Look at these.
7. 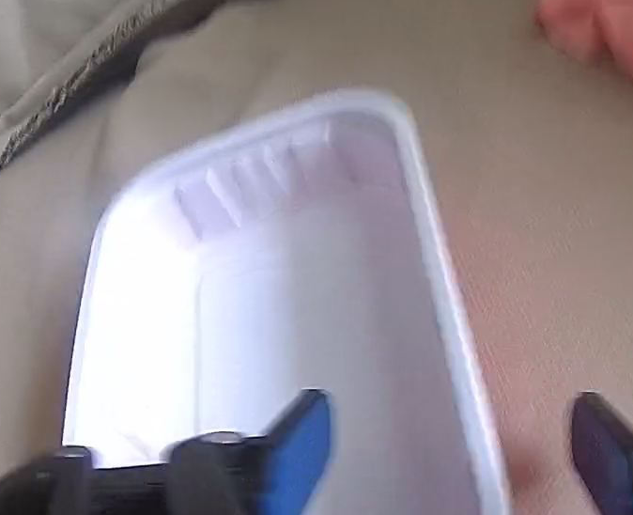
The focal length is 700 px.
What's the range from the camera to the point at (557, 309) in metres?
0.186 m.
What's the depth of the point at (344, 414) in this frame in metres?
0.194 m.
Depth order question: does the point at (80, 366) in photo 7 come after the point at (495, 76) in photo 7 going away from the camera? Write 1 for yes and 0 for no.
0
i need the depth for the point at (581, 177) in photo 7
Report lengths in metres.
0.212 m.
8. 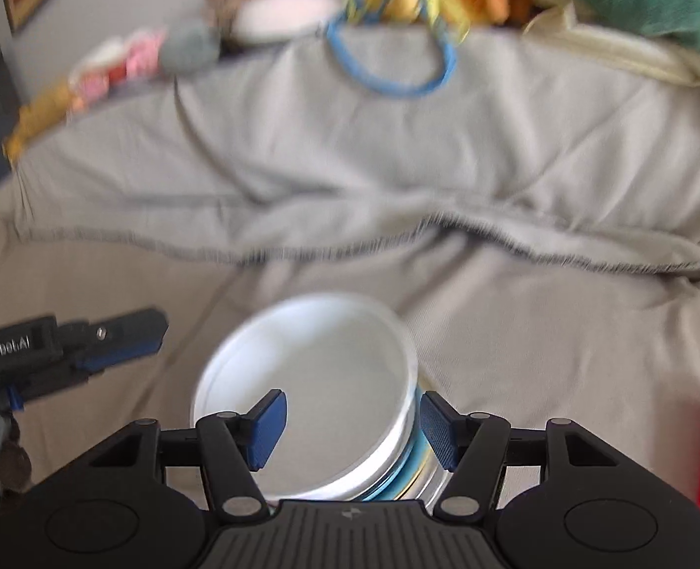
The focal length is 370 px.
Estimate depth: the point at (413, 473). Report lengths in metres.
0.200 m.
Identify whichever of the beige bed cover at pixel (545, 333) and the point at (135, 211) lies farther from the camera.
The point at (135, 211).
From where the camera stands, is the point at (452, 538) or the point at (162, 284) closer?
The point at (452, 538).
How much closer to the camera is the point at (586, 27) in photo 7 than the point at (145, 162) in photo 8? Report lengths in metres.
0.425 m.
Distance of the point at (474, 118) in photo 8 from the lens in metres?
0.428 m.
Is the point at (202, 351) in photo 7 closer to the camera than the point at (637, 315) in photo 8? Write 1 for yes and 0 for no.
1
